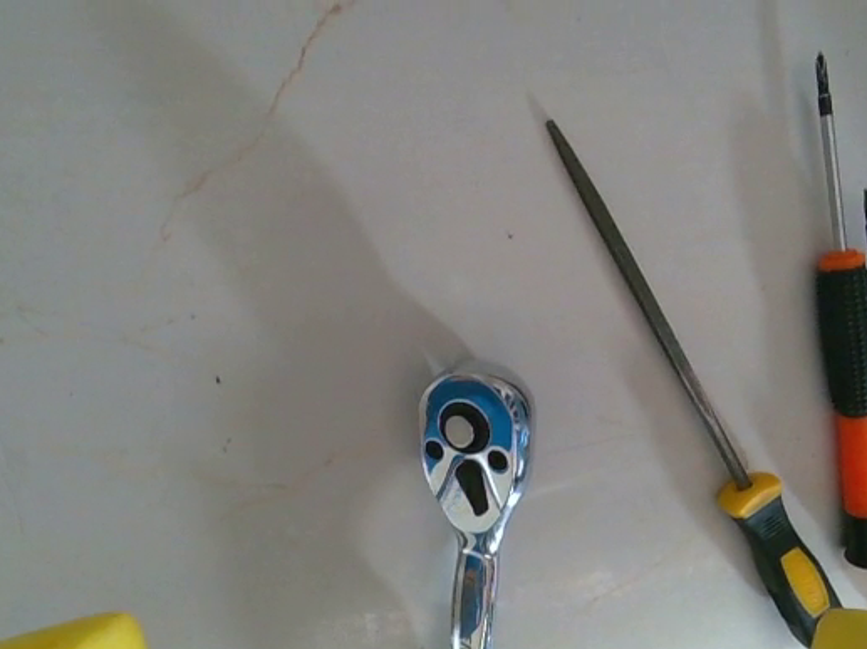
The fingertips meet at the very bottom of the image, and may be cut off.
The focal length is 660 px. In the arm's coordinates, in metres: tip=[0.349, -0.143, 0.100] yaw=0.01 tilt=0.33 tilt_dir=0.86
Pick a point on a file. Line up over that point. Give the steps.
File: at (658, 319)
Where the gripper would land: (408, 477)
Error right in the image ≈ 0.067 m
Error up in the image ≈ 0.038 m
Image right, in the arm's axes = (cos(yaw), sin(yaw)) = (cos(0.01), sin(0.01)) = (1.000, 0.010)
Image up, in the arm's axes = (-sin(yaw), cos(yaw)) = (-0.010, 1.000)
Move = error right × image right + error up × image up = 0.067 × (1.000, 0.010) + 0.038 × (-0.010, 1.000) = (0.067, 0.039) m
Goal = tip + move = (0.349, -0.143) + (0.067, 0.039) = (0.416, -0.104) m
Distance to move = √(0.067² + 0.039²) = 0.078 m
Already lined up (within 0.02 m)? 0.078 ≥ 0.02, so no
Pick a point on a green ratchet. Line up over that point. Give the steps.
Green ratchet: at (475, 455)
Where the gripper would land: (408, 477)
Error right in the image ≈ 0.013 m
Error up in the image ≈ 0.010 m
Image right, in the arm's axes = (cos(yaw), sin(yaw)) = (cos(0.01), sin(0.01)) = (1.000, 0.010)
Image up, in the arm's axes = (-sin(yaw), cos(yaw)) = (-0.010, 1.000)
Move = error right × image right + error up × image up = 0.013 × (1.000, 0.010) + 0.010 × (-0.010, 1.000) = (0.013, 0.010) m
Goal = tip + move = (0.349, -0.143) + (0.013, 0.010) = (0.362, -0.133) m
Distance to move = √(0.013² + 0.010²) = 0.016 m
Already lined up (within 0.02 m)? 0.016 < 0.02, so yes
